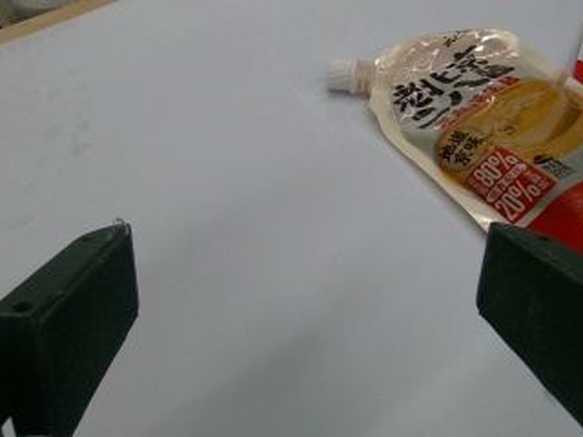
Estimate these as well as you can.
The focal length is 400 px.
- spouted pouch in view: yep
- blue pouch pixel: no blue pouch visible
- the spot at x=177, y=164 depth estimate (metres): 0.219
